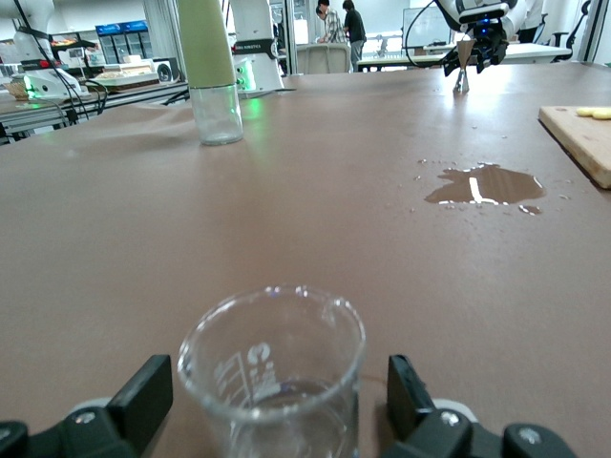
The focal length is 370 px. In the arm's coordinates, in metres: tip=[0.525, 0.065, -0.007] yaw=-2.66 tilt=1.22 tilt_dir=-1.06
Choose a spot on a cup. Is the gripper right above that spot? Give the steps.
Cup: at (270, 362)
Going straight down, the gripper lands at: (283, 366)
Error right in the picture ≈ -0.006 m
Error up in the picture ≈ 0.003 m
Picture right, in the arm's axes = (cos(yaw), sin(yaw)) = (cos(-2.66), sin(-2.66)) = (-0.886, -0.463)
Picture up, in the arm's axes = (-sin(yaw), cos(yaw)) = (0.463, -0.886)
Move = error right × picture right + error up × picture up = -0.006 × (-0.886, -0.463) + 0.003 × (0.463, -0.886) = (0.007, 0.000) m
Goal = tip + move = (0.525, 0.065) + (0.007, 0.000) = (0.532, 0.065) m
Distance to move = √(0.007² + 0.000²) = 0.007 m
Lined up (within 0.02 m)? 0.007 < 0.02, so yes
